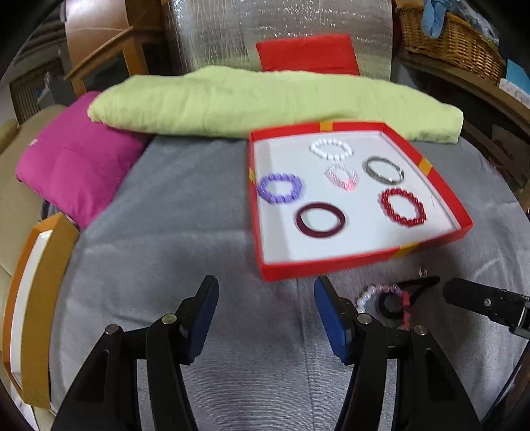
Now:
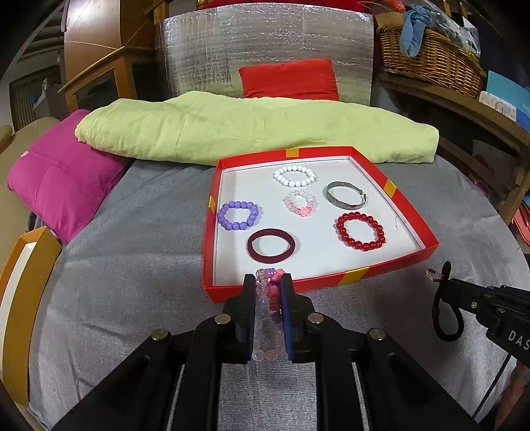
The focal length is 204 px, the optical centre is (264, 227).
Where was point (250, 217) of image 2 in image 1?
[295, 190]
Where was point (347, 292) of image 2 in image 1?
[396, 268]
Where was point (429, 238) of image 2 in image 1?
[464, 217]
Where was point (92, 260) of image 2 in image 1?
[116, 244]
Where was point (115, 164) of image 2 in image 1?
[133, 142]
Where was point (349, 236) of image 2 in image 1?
[394, 212]
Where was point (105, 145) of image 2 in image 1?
[123, 122]
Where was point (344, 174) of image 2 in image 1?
[380, 149]
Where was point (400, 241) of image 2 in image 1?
[438, 219]
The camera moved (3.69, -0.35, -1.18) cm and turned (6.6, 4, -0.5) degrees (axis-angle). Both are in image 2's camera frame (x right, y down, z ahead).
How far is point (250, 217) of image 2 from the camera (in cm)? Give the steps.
Match in image 1: (295, 190)
Lens distortion: small
With the camera's turn undone = (295, 190) rotated by (-6.6, -4, 0.5) degrees = (280, 214)
Disparity in x = 280 - 250 = 30 px
Pixels from centre = 280 - 264 = 16 px
Depth = (focal length * move right - pixels from centre * move ahead) / disparity = (204 * 3.69 - 16 * (-1.18)) / 30 = (752.76 - (-18.88)) / 30 = 771.64 / 30 = 25.7 cm
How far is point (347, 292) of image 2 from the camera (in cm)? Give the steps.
Match in image 1: (396, 268)
Lens distortion: too large to triangulate
Depth ≈ 18.3 cm
